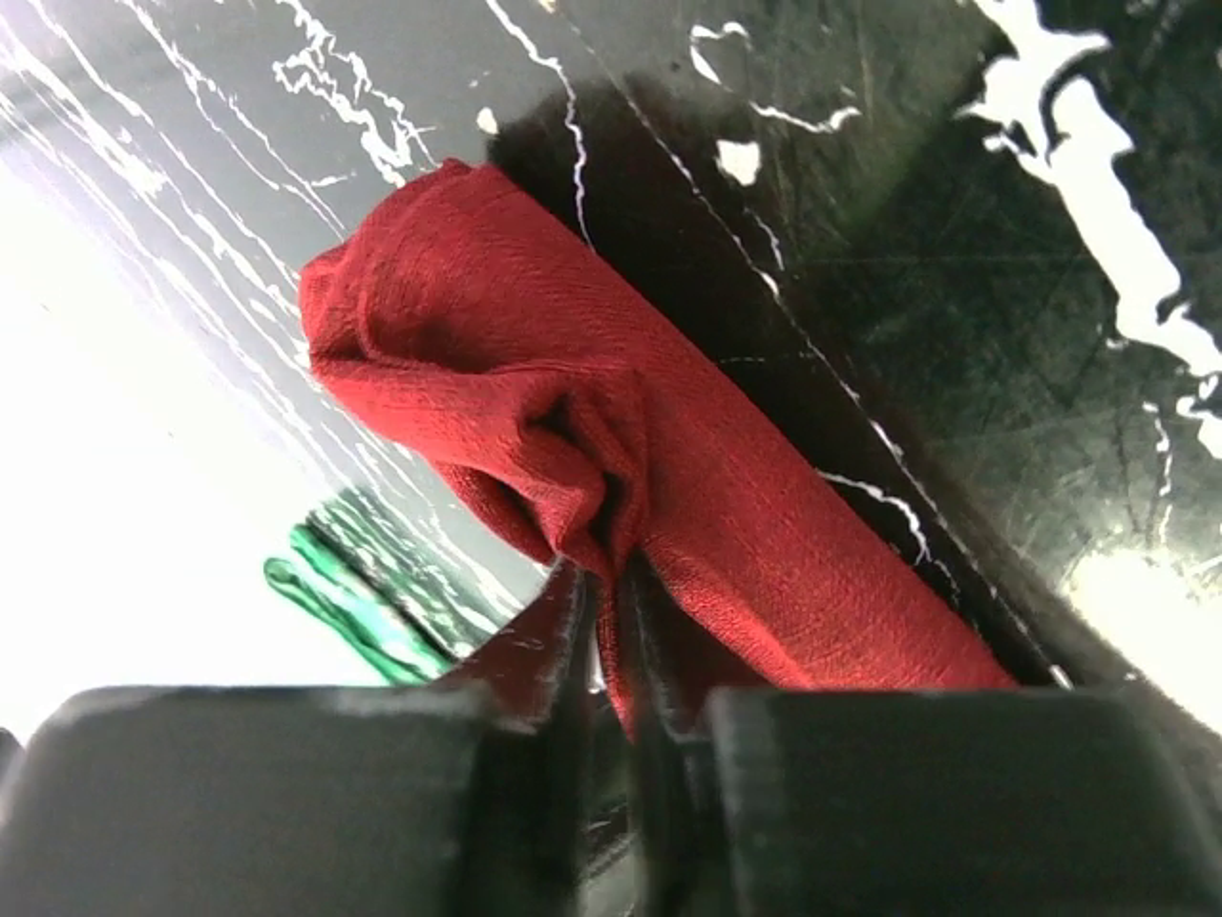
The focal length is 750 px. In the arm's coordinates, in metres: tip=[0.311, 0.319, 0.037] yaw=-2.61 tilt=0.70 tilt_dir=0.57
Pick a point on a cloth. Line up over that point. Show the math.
Cloth: pixel (468, 329)
Where the gripper would land: (685, 486)
Error right in the image ≈ -0.026 m
Error up in the image ≈ 0.049 m
Image right, in the arm's axes = (cos(yaw), sin(yaw)) = (cos(-2.61), sin(-2.61)) = (-0.862, -0.507)
Image up, in the arm's axes = (-sin(yaw), cos(yaw)) = (0.507, -0.862)
Move = error right × image right + error up × image up = -0.026 × (-0.862, -0.507) + 0.049 × (0.507, -0.862) = (0.047, -0.029) m
New position = tip + move = (0.311, 0.319) + (0.047, -0.029) = (0.358, 0.290) m
Length of the move = √(0.047² + (-0.029)²) = 0.055 m
Lined up before moving (within 0.02 m)? 0.055 ≥ 0.02, so no
